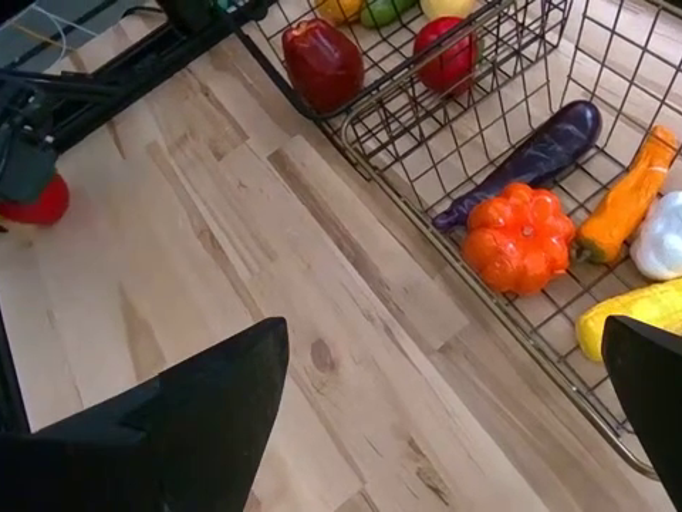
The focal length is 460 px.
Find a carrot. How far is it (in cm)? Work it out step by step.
Location: (627, 199)
Edge pixels: (614, 183), (648, 208)
Size in pixels = sqrt((648 - 614)^2 + (208 - 183)^2) = 42 px
Actual size ≈ 3.1 cm
Distance from the camera = focal length * actual size / size in pixels = 460 * 3.1 / 42 = 34.0 cm
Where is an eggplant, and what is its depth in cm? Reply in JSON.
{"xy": [524, 161], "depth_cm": 37.7}
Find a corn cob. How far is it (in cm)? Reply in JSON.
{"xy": [665, 309], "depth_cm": 30.2}
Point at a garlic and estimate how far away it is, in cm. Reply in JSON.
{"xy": [679, 233], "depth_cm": 30.7}
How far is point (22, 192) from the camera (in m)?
0.414
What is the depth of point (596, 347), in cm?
30.6
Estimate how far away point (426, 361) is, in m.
0.362
